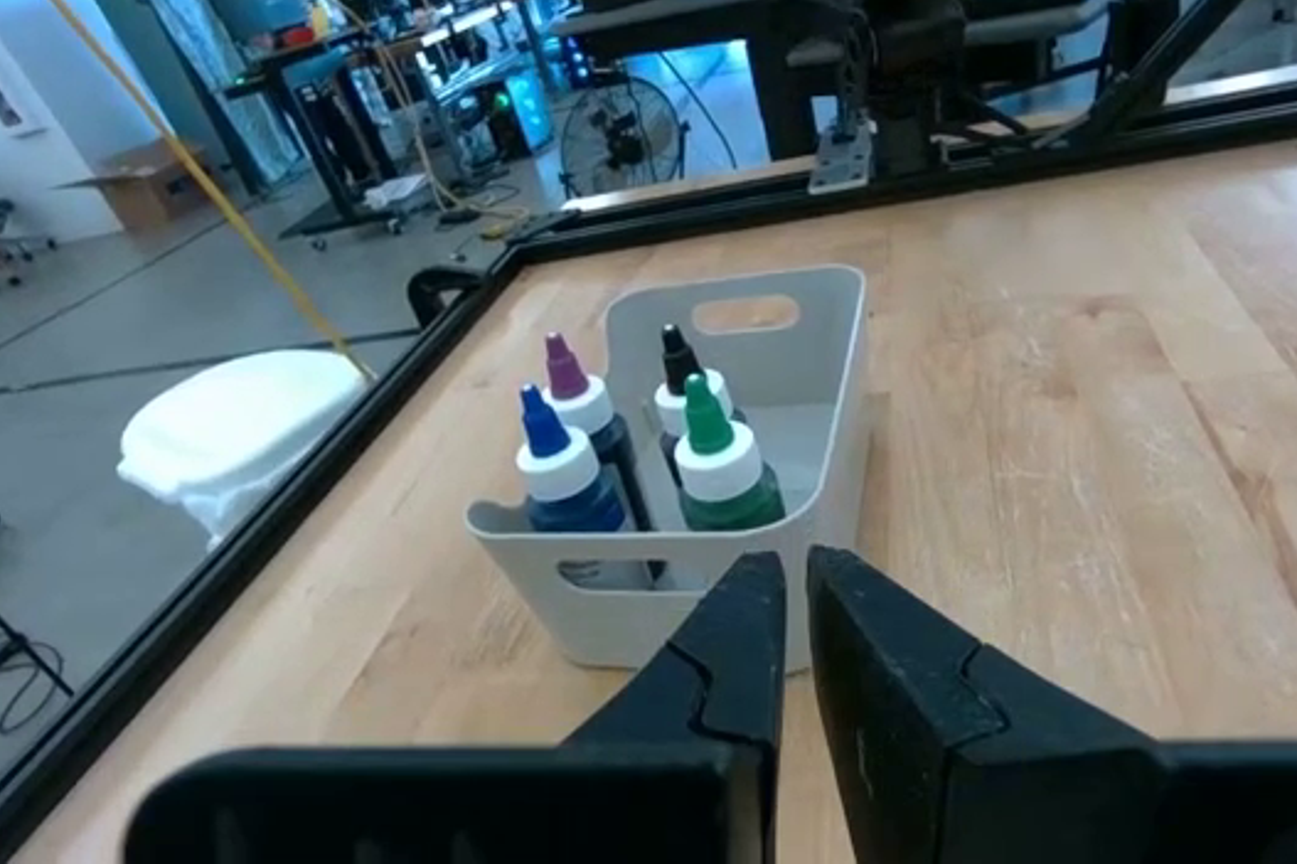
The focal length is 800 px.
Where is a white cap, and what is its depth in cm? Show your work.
Pixel: (719, 473)
Edges: (681, 475), (759, 451)
Size in the image = sqrt((759 - 681)**2 + (475 - 451)**2) = 82 px
True size ~ 2.7 cm
Distance from the camera = focal length * true size / size in the image = 800 * 2.7 / 82 = 26.3 cm
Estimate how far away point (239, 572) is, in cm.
45.5
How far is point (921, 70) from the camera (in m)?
0.62
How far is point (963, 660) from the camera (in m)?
0.07
